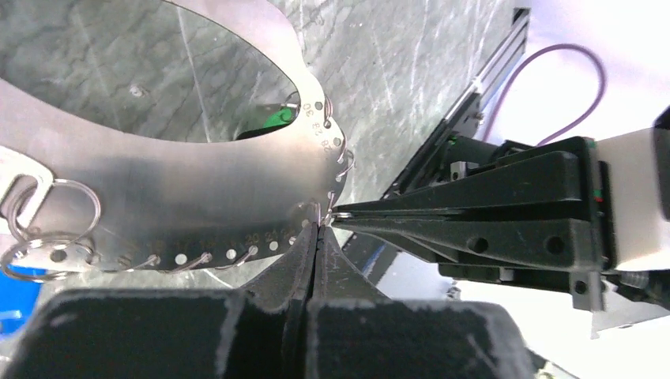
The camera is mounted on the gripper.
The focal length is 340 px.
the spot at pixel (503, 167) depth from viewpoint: 0.167 m
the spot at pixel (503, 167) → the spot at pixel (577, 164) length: 0.030 m
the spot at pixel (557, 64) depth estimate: 0.554 m
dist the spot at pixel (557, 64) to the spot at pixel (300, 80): 0.571 m
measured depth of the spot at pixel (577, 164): 0.148 m
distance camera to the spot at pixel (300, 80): 0.160 m
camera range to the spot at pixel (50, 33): 0.121 m
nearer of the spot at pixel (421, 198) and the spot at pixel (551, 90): the spot at pixel (421, 198)
